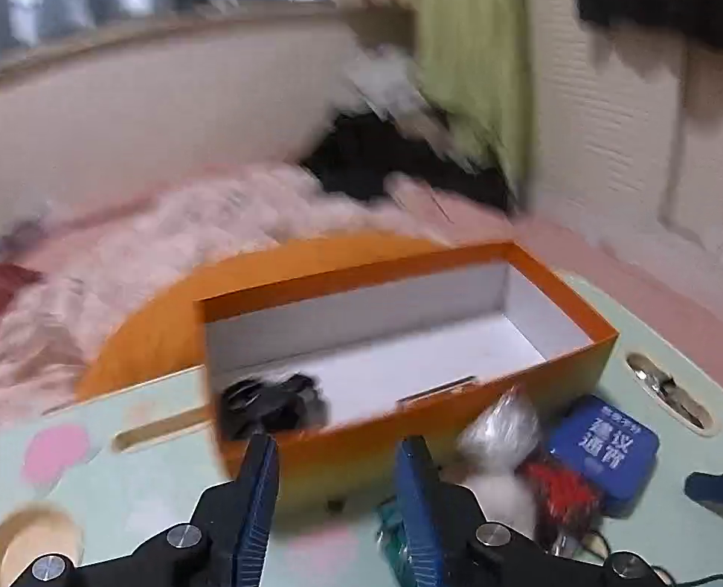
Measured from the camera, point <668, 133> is 32.0 inches away.
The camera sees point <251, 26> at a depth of 47.0 inches.
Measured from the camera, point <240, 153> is 53.6 inches away.
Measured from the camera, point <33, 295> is 28.1 inches away.
